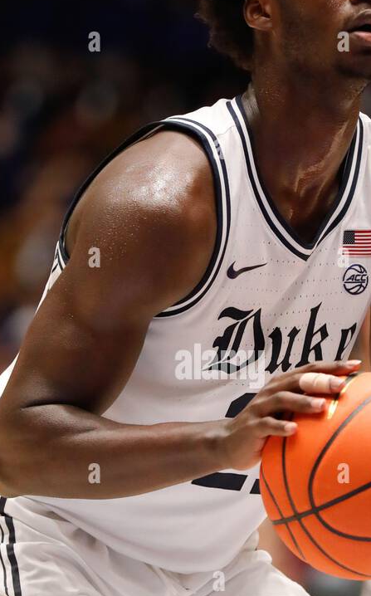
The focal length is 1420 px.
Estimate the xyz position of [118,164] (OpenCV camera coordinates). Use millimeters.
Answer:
(-131, -259, 2807)

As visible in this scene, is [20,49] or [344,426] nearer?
[344,426]

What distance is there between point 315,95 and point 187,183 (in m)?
0.38

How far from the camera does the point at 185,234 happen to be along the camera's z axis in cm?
269

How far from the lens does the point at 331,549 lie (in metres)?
2.60

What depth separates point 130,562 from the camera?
9.58 ft

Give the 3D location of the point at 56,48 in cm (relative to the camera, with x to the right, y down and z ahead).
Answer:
(-67, -130, 755)

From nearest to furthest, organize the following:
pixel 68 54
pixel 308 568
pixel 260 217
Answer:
pixel 260 217
pixel 308 568
pixel 68 54

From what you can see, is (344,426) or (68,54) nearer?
(344,426)

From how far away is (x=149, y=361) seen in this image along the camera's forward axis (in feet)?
9.37

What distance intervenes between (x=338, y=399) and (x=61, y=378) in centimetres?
52

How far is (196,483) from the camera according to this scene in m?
2.93

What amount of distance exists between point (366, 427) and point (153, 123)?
2.71ft

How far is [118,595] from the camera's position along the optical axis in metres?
2.87

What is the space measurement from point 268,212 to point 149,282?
1.13ft

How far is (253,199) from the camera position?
9.34ft

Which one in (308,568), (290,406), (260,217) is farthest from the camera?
(308,568)

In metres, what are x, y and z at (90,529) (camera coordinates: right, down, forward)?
(-0.19, 0.47, 2.87)

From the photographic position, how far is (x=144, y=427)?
2613mm

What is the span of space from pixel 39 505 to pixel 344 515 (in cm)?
68

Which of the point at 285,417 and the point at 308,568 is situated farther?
the point at 308,568

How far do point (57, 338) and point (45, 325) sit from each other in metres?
0.04

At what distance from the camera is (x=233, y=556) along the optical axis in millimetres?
2993
